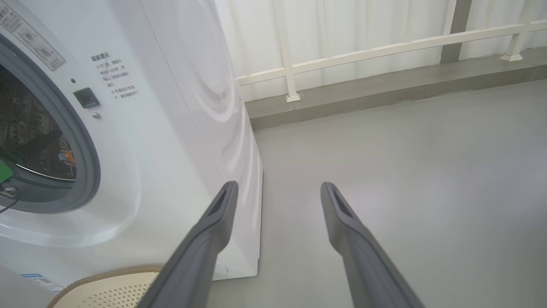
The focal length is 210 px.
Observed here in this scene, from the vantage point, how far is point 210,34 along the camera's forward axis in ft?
1.430

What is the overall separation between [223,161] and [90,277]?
38.2cm

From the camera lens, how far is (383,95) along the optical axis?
100.7 cm

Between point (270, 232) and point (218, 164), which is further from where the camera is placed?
point (270, 232)

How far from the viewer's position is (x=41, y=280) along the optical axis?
51.3cm

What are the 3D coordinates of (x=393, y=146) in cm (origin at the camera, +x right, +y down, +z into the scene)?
(45.6, -9.2, 77.9)

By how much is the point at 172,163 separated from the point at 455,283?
1.851 feet

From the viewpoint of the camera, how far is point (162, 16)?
25.3cm

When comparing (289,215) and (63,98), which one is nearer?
(63,98)

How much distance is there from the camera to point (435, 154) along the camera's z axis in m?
0.696

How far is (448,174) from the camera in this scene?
2.031ft

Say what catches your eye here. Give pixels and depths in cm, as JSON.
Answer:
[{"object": "white railing", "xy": [384, 47], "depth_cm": 101.8}, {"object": "machine", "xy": [171, 128], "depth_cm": 24.9}]

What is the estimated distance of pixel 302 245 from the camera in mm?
550

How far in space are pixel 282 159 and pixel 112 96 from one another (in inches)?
27.03

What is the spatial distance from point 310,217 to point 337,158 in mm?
294

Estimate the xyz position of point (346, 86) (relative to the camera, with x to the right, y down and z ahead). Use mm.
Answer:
(412, -464, 1151)

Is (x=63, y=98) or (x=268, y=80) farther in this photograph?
(x=268, y=80)

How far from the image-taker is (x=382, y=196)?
614mm
